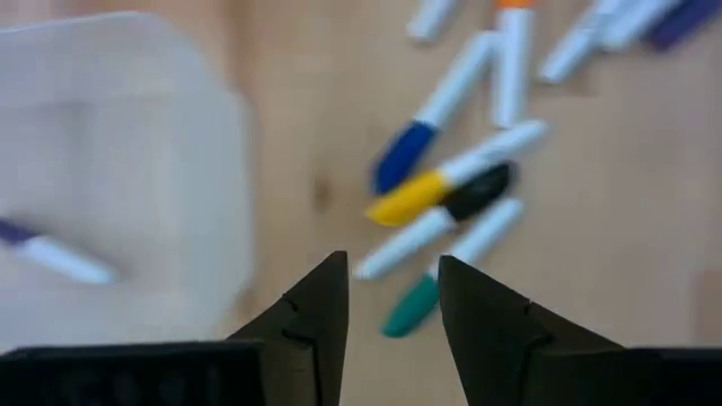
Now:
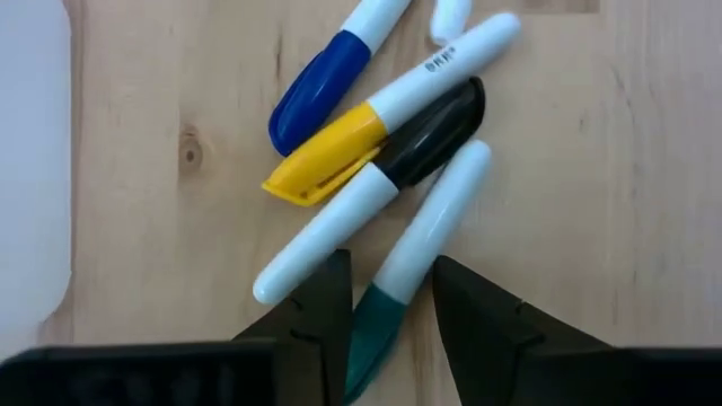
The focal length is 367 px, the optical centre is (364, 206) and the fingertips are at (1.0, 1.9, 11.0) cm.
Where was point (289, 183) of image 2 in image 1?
[382, 214]
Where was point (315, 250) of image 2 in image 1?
[400, 254]
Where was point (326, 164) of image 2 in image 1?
[410, 206]
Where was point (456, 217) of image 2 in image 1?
[493, 243]
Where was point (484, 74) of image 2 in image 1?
[519, 155]
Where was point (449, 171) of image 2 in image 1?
[492, 215]
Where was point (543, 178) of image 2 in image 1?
[556, 219]
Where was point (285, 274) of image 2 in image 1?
[380, 265]
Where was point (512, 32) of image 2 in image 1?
[540, 135]
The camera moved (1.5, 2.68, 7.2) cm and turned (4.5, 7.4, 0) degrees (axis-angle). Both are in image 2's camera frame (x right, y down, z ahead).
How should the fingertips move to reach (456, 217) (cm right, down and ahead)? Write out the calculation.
Match in image 1: (493, 243)
Lens distortion: small
Without the rotation = (493, 243) rotated by (-4.5, -7.4, 0) degrees = (443, 271)
Disparity in y = 271 − 217 = 54 px
Pixels from centre = 271 − 206 = 65 px
Depth = (focal length × move down − pixels from centre × move ahead) ÷ disparity = (367 × 2.68 − 65 × 7.2) ÷ 54 = (983.56 − 468) ÷ 54 = 515.56 ÷ 54 = 9.5 cm
Right of the camera = (x − centre x) × depth ÷ focal length = (456 − 364) × 9.5 ÷ 367 = 2.4 cm
Down from the camera = (y − centre y) × depth ÷ focal length = (217 − 206) × 9.5 ÷ 367 = 0.3 cm
Offset = (right, down, depth) − fingertips = (2.4, 0.3, 9.5) − (1.0, 1.9, 11.0) = (1.4, -1.6, -1.5) cm
Between the fingers? no
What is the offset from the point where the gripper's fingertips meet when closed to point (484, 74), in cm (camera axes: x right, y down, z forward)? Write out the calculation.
Match in image 1: (519, 155)
Lens distortion: small
Without the rotation = (519, 155) rotated by (-4.5, -7.4, 0) degrees = (465, 186)
Disparity in y = 186 − 74 = 112 px
Pixels from centre = 186 − 206 = -20 px
Depth = (focal length × move down − pixels from centre × move ahead) ÷ disparity = (367 × 2.68 − (-20) × 7.2) ÷ 112 = (983.56 − (-144)) ÷ 112 = 1127.56 ÷ 112 = 10.1 cm
Right of the camera = (x − centre x) × depth ÷ focal length = (484 − 364) × 10.1 ÷ 367 = 3.3 cm
Down from the camera = (y − centre y) × depth ÷ focal length = (74 − 206) × 10.1 ÷ 367 = -3.6 cm
Offset = (right, down, depth) − fingertips = (3.3, -3.6, 10.1) − (1.0, 1.9, 11.0) = (2.3, -5.5, -0.9) cm
Between the fingers? no
